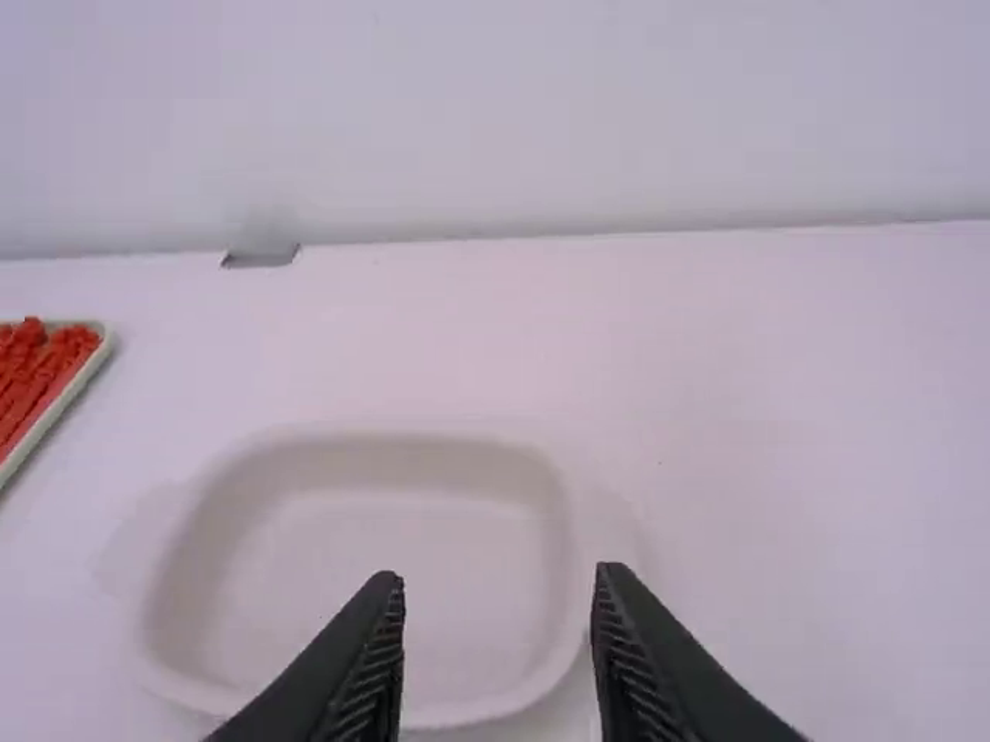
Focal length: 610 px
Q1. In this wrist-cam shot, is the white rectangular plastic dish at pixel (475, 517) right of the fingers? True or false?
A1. false

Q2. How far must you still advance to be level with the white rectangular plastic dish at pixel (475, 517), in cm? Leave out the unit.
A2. 18.5

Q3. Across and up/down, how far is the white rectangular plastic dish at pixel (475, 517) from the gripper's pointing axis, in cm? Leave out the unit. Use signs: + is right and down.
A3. (-1.3, 13.2)

